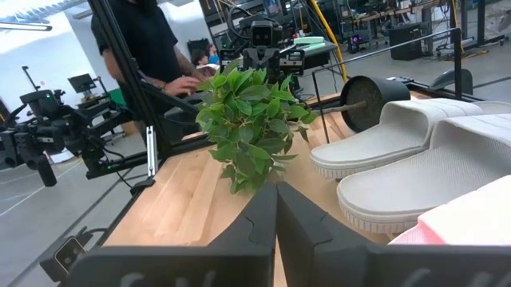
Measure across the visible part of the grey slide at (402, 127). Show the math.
Physical span ≈ 20.6 cm
Edge pixels: (312, 162), (468, 102)
Span in pixels = √((468 − 312)² + (162 − 102)²) = 167 px
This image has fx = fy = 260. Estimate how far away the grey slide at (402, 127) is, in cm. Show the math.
Distance from the camera = focal length × physical span ÷ span in pixels = 260 × 20.6 ÷ 167 = 32.1 cm
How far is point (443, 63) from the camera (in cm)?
332.5
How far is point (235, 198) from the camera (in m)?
0.47
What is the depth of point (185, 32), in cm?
519.1
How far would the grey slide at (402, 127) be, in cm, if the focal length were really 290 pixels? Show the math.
Distance from the camera = focal length × physical span ÷ span in pixels = 290 × 20.6 ÷ 167 = 35.8 cm
